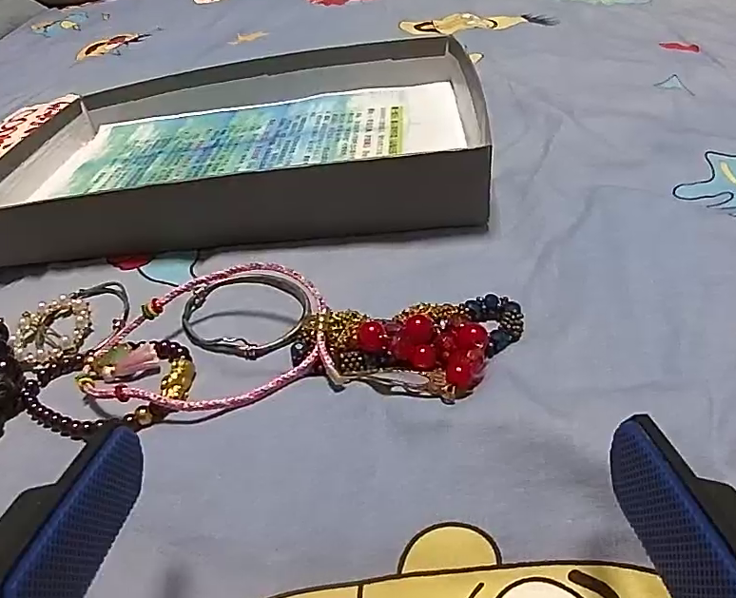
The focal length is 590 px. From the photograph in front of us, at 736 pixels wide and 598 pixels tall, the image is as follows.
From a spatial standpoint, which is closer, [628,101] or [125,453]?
[125,453]

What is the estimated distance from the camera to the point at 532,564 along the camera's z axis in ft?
0.410

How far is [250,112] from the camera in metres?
0.392

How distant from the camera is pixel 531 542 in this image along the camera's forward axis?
5.10 inches

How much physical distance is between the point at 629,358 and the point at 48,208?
25.1cm

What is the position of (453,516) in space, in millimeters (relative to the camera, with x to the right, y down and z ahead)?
(21, 54, 138)

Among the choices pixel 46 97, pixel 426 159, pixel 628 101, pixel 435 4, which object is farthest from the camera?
pixel 435 4

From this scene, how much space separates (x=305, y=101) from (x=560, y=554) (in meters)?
0.342

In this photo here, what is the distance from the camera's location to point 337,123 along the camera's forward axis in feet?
1.149

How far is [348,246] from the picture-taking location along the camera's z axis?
24.3cm

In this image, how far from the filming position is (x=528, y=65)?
406 mm

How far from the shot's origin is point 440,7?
2.031 feet

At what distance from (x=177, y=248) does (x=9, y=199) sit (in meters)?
0.162

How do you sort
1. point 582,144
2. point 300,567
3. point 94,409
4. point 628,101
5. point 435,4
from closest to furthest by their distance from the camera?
point 300,567 < point 94,409 < point 582,144 < point 628,101 < point 435,4

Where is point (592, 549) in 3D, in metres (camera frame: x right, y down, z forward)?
(0.054, 0.061, 0.125)

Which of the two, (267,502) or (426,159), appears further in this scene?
(426,159)

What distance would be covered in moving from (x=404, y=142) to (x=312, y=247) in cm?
10.7

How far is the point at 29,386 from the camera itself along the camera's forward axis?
19.5cm

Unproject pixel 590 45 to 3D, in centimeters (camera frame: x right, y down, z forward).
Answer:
(19.1, -21.5, 44.2)

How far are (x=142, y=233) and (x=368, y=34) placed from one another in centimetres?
38.9

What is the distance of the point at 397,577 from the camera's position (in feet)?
0.420

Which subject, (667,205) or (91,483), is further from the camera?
(667,205)

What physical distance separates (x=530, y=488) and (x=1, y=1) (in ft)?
4.565
